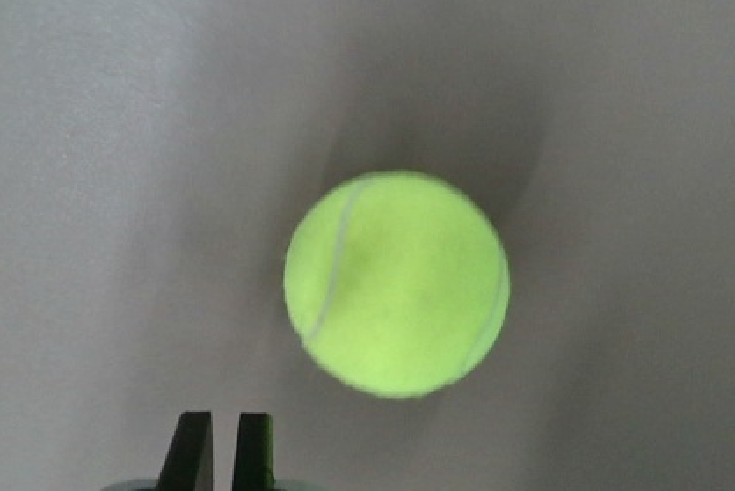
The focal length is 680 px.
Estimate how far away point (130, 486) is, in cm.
16.5
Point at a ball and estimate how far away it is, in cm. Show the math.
Location: (396, 282)
Opposite edges: (316, 204), (478, 365)
Span in the image = sqrt((478 - 316)^2 + (365 - 204)^2) = 228 px
Real span: about 5.6 cm
Distance from the camera = focal length * real span / span in the image = 680 * 5.6 / 228 = 16.7 cm
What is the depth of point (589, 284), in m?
0.214
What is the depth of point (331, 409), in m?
0.217
